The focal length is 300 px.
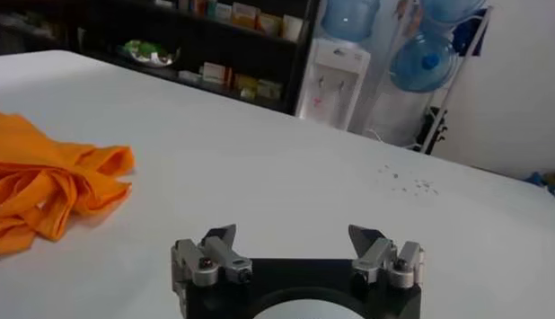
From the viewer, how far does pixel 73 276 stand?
0.830 feet

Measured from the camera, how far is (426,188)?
523mm

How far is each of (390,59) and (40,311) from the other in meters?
1.577

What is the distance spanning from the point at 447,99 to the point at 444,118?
285 mm

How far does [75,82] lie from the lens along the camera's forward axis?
0.613 meters

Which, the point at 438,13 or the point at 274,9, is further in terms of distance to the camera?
the point at 274,9

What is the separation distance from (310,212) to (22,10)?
2834 mm

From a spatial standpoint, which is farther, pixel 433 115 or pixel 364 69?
pixel 433 115

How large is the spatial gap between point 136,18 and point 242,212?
2.107m

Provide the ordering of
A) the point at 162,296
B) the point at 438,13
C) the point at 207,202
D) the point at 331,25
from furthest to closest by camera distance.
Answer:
1. the point at 331,25
2. the point at 438,13
3. the point at 207,202
4. the point at 162,296

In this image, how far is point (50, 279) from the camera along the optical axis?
24.7cm

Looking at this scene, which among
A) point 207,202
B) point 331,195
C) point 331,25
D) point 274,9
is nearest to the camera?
point 207,202

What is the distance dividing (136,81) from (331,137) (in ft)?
1.511

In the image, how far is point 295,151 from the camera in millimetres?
542

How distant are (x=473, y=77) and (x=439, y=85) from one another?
48.4 cm

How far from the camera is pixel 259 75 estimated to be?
192.9cm

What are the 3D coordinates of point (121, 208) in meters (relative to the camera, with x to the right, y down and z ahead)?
(-0.175, 0.054, 0.333)

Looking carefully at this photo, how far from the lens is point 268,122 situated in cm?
63.0

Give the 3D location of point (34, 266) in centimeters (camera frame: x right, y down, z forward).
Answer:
(-20.9, 9.2, 25.4)

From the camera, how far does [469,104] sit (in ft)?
5.734

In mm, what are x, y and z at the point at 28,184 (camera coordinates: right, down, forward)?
(-233, 24, 277)

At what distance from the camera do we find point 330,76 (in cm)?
151.5

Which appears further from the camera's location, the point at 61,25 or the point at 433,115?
the point at 61,25
